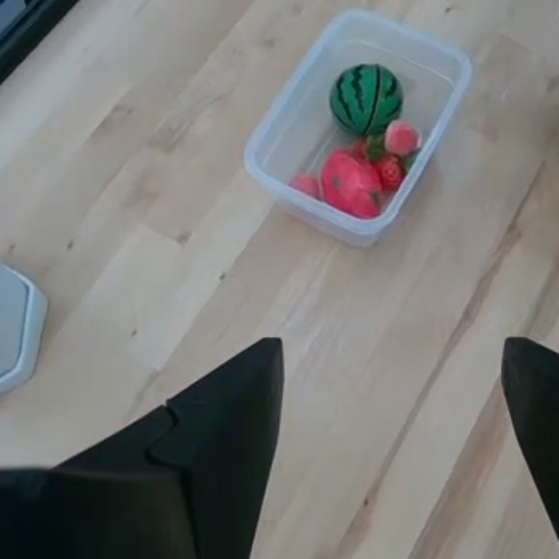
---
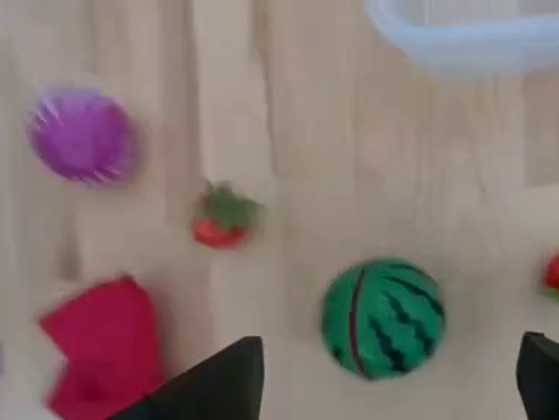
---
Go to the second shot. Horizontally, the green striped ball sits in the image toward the right.
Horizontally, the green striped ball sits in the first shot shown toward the right.
